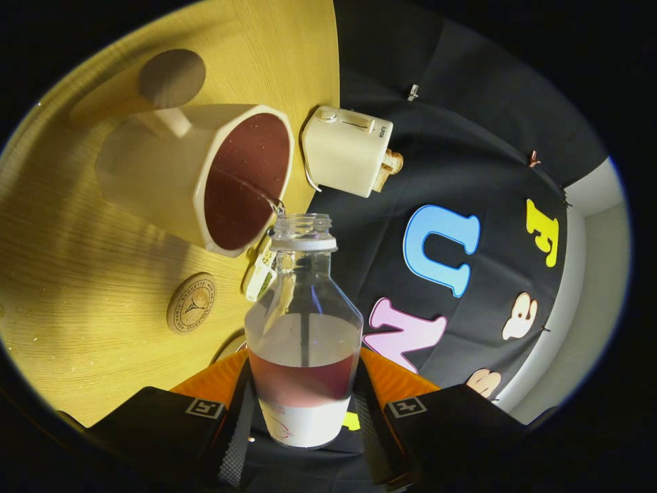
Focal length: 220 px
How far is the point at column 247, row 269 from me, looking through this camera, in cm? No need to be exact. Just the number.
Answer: 36
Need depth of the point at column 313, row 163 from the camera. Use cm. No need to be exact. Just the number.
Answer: 46
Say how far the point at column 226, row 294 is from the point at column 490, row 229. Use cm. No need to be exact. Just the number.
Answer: 93
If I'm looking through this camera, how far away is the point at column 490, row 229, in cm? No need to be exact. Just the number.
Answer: 73
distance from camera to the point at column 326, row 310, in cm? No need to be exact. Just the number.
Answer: 10
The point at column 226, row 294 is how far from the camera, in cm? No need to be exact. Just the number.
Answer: 31
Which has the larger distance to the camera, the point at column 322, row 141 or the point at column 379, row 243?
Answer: point at column 379, row 243
